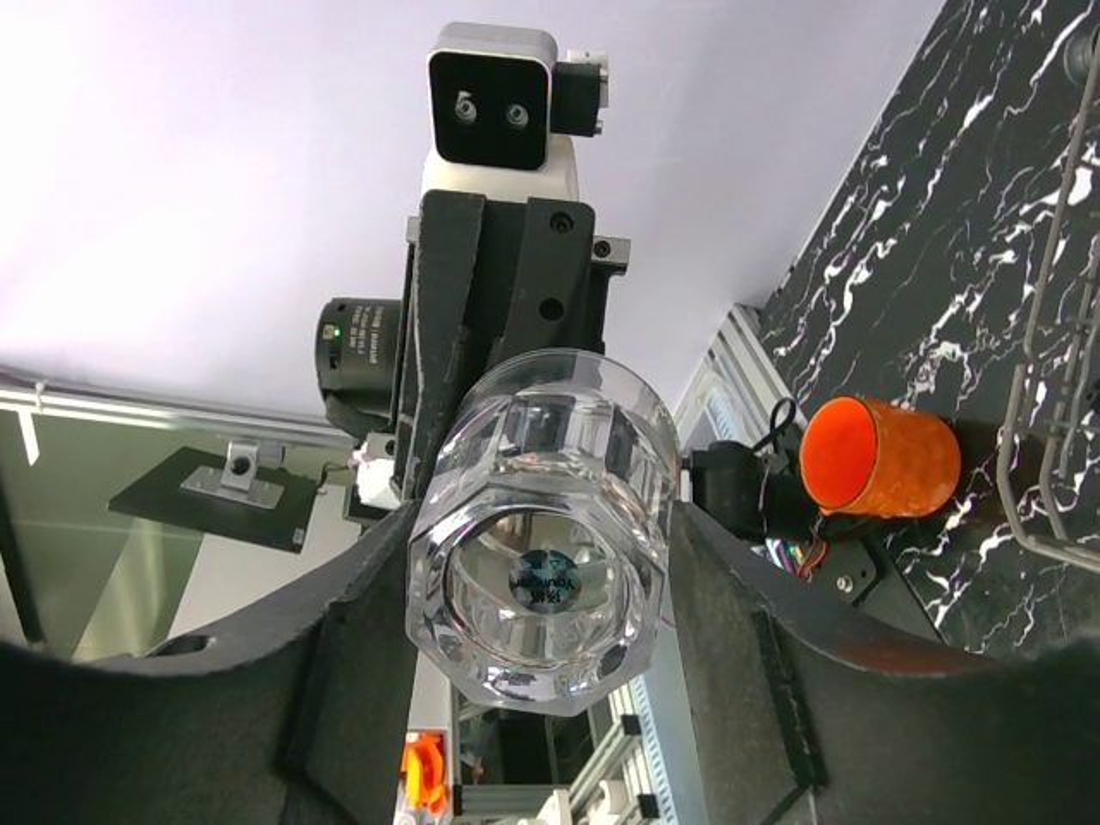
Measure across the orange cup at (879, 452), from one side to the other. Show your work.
Actual span ≈ 8.3 cm
Opposite edges: (876, 514), (883, 403)
Apparent span = √((883 - 876)² + (514 - 403)²) = 111 px
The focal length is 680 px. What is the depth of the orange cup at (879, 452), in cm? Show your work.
Depth = focal length × actual span / apparent span = 680 × 8.3 / 111 = 50.8 cm
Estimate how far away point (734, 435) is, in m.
0.813
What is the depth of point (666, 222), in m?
0.766
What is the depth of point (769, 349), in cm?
77.3
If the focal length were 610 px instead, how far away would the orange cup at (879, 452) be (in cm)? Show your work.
Depth = focal length × actual span / apparent span = 610 × 8.3 / 111 = 45.6 cm
